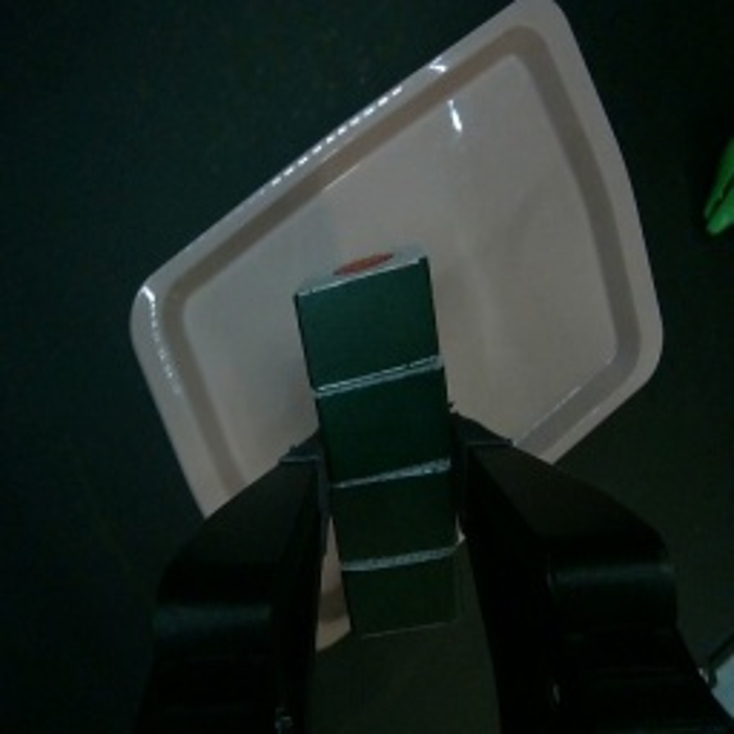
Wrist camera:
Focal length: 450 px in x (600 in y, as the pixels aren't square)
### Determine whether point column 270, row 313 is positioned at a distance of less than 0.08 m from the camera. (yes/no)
no

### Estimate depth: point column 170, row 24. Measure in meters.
0.185

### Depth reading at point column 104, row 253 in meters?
0.189

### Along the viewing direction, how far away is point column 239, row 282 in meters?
0.194

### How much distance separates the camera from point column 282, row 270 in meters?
0.196

